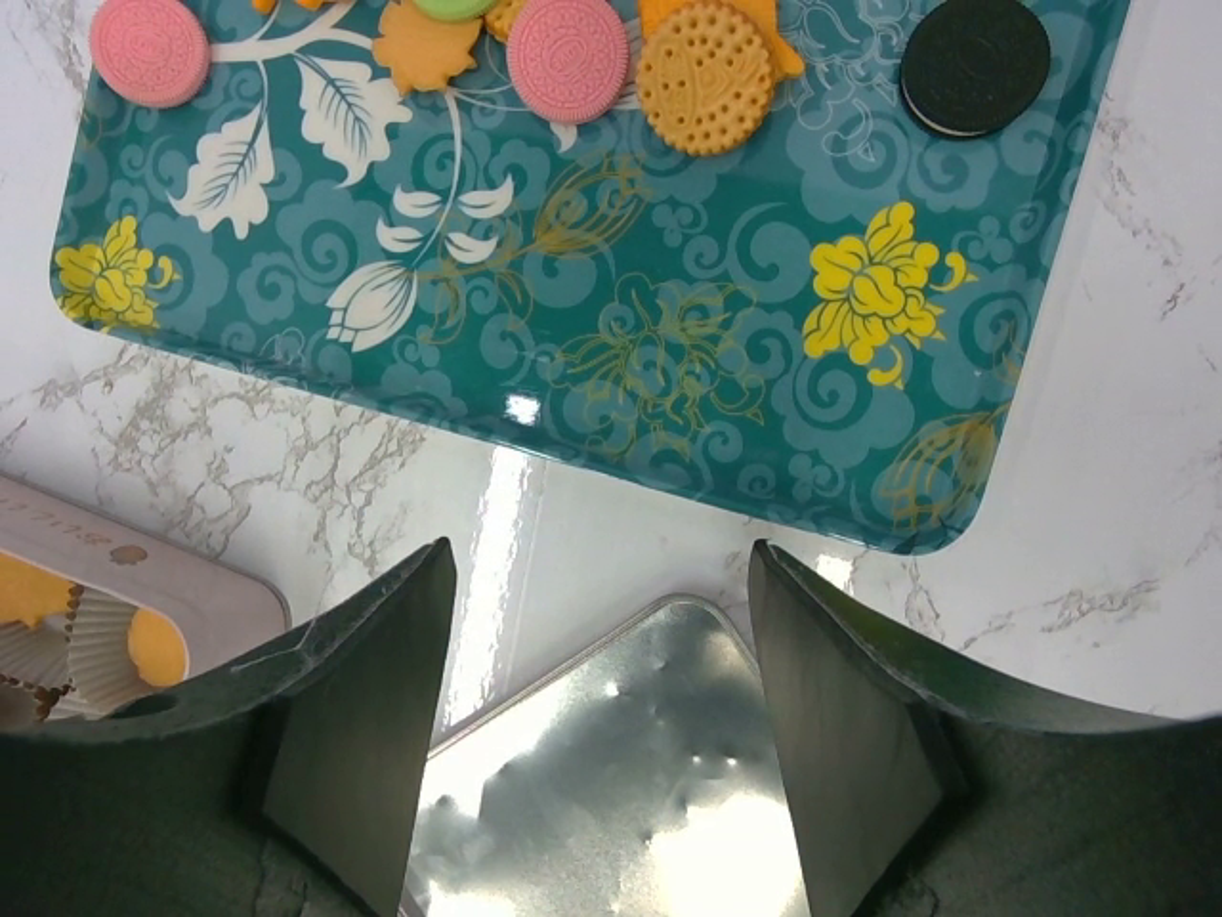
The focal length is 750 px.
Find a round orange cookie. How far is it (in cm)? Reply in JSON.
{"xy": [707, 77], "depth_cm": 25.3}
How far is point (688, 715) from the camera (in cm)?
28.0
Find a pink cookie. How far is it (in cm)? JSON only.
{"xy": [146, 42], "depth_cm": 29.9}
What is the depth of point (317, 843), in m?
0.082
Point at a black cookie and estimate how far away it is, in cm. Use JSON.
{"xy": [978, 56], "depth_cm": 24.7}
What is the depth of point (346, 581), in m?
0.306
